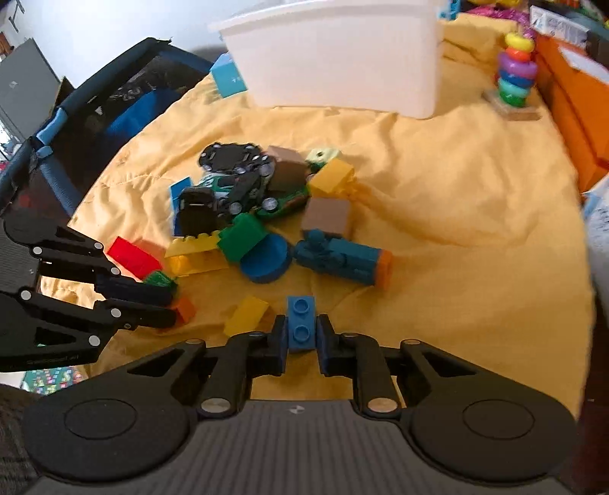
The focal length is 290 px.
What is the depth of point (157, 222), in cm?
26.0
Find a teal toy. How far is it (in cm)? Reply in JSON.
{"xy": [342, 259], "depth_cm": 16.6}
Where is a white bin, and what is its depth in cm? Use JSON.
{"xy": [335, 57], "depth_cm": 23.2}
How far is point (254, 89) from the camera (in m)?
0.319
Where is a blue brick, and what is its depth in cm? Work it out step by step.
Pixel: (301, 322)
Opposite edges: (301, 296), (302, 350)
Size in the image = √((302 − 301)² + (350 − 296)²) = 54 px
True size ≈ 2.8 cm
Depth = focal length × true size ÷ size in the image = 290 × 2.8 ÷ 54 = 15.0 cm
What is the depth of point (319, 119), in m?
0.278
